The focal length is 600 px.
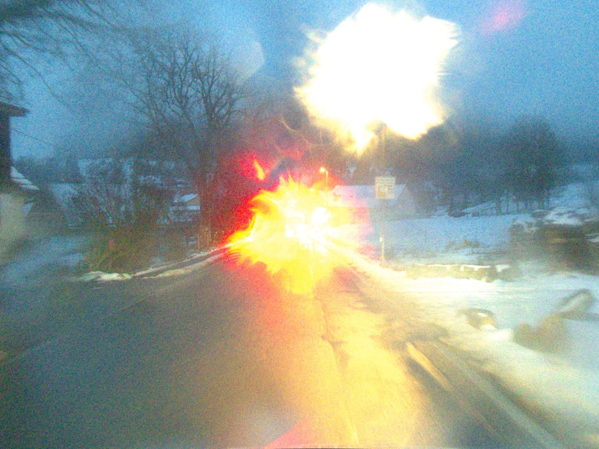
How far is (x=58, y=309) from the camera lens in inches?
493

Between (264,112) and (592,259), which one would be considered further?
(264,112)

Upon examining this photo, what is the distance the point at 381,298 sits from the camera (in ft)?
40.4

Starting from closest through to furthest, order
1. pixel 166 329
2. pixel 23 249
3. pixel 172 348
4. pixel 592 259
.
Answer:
pixel 172 348 → pixel 166 329 → pixel 592 259 → pixel 23 249

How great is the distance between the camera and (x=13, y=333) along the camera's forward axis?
30.6ft

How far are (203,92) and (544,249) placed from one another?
28.2 meters

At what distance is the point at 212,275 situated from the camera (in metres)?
18.2

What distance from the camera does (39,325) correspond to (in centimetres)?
1033

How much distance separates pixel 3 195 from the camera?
20.0 metres

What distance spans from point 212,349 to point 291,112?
38.2m

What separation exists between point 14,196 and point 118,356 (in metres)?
15.7

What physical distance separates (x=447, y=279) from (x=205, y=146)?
1364 inches

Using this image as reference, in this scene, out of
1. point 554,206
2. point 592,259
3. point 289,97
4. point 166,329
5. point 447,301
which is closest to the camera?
point 166,329

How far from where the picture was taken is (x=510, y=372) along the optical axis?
603cm

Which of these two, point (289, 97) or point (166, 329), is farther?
point (289, 97)

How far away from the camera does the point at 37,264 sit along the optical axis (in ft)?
71.4

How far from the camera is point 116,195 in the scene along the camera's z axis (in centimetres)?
3067

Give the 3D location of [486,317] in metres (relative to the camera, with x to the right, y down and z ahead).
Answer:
(2.59, 1.22, 8.30)

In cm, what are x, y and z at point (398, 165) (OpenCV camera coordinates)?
(341, -192, 2063)

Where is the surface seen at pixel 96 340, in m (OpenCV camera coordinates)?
(-2.71, 1.47, 8.15)

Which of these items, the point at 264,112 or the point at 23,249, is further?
the point at 264,112

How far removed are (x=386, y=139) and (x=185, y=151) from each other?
2756cm

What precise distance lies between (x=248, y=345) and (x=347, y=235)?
6501 cm
